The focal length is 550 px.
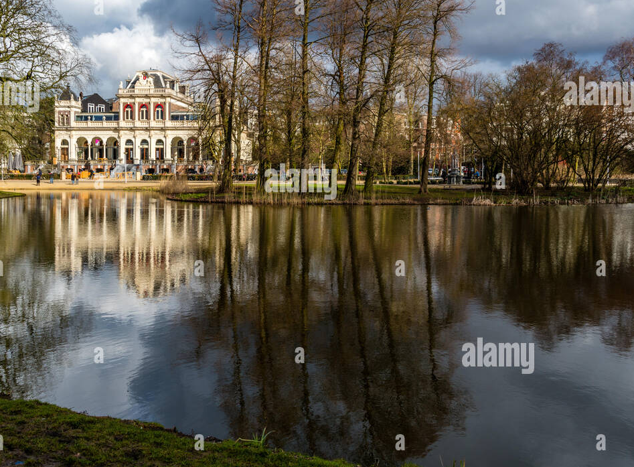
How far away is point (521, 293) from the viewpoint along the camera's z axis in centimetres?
1122

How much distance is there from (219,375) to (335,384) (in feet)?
4.62

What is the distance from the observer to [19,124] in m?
34.0

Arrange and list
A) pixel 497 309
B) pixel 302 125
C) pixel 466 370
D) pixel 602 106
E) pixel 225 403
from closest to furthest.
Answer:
pixel 225 403 < pixel 466 370 < pixel 497 309 < pixel 302 125 < pixel 602 106

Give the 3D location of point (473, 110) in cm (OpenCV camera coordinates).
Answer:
(1163, -912, 4071)

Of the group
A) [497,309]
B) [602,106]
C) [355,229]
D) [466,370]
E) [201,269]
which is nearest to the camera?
[466,370]

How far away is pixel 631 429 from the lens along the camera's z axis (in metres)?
5.56

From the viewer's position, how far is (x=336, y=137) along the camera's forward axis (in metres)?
34.8

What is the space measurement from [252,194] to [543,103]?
2236cm

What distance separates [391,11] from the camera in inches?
1331

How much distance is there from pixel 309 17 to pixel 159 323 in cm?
3015

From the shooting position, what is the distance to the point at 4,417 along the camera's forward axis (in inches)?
200

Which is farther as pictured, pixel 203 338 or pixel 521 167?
pixel 521 167

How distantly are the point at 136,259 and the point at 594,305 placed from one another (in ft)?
35.4

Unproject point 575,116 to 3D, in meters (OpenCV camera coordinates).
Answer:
(19.98, -9.04, 42.66)

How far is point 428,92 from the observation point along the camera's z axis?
4174 cm

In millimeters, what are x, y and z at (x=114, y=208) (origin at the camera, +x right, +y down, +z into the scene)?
(-11506, -1449, 30741)

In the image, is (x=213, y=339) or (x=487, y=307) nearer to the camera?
(x=213, y=339)

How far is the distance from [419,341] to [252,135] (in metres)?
28.5

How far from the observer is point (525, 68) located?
134ft

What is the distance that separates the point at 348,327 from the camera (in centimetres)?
862

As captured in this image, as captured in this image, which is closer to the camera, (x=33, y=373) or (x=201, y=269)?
(x=33, y=373)

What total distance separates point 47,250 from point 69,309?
6.86m
